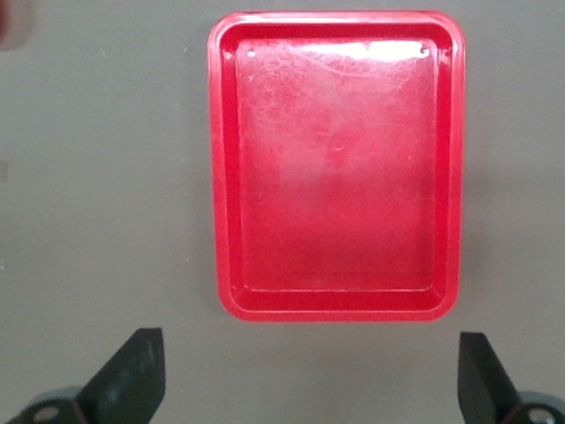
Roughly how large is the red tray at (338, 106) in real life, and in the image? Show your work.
Actual span: about 32.8 cm
Edges: (335, 13), (335, 319)
Span in pixels = 319 - 13 = 306 px
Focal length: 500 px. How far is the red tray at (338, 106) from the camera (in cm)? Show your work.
Distance = focal length * actual span / span in pixels = 500 * 32.8 / 306 = 53.6 cm
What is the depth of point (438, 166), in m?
0.551
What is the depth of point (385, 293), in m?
0.571
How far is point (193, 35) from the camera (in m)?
0.540
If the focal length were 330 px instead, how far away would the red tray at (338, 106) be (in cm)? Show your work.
Distance = focal length * actual span / span in pixels = 330 * 32.8 / 306 = 35.4 cm
